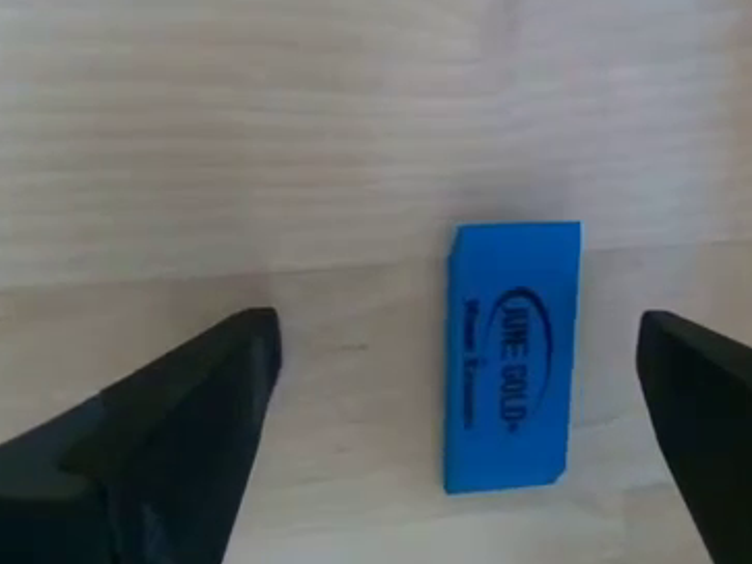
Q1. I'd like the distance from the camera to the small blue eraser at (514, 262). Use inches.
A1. Somewhere near 4.1 inches.

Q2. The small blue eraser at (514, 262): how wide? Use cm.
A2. Roughly 2.1 centimeters.

